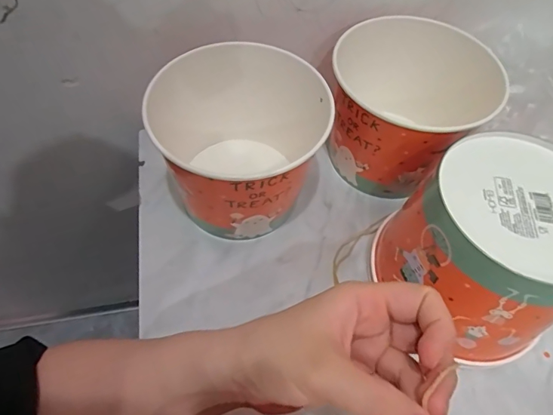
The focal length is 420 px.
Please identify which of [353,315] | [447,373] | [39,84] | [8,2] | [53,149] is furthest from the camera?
[53,149]

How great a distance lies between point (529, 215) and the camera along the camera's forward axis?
31.4 centimetres

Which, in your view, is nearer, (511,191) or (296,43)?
(511,191)

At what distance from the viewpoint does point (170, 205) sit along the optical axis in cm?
45.5

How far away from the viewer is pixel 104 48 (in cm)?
42.9

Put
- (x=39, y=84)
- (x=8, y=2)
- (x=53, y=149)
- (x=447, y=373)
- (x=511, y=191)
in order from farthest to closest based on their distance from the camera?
(x=53, y=149) → (x=39, y=84) → (x=8, y=2) → (x=511, y=191) → (x=447, y=373)

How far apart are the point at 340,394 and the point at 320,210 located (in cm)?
26.5

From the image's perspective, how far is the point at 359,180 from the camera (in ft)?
1.519

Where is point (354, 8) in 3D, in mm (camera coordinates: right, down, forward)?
(83, -211, 432)

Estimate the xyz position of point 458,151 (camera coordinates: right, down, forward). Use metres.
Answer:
(0.143, -0.045, 0.332)

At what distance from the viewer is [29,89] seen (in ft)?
1.484

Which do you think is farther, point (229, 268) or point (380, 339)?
point (229, 268)

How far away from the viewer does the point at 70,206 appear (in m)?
0.650

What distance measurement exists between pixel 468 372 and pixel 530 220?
0.154 meters

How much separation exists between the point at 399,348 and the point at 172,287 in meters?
0.231

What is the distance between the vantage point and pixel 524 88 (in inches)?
16.88

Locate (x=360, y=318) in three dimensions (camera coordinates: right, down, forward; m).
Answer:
(0.048, 0.063, 0.250)

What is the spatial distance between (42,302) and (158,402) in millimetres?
706

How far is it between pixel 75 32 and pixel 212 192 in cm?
23.0

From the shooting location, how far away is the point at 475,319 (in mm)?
330

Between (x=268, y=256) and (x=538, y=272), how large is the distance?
0.765 ft

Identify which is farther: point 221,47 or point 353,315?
point 221,47

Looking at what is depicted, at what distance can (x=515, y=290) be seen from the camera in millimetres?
291
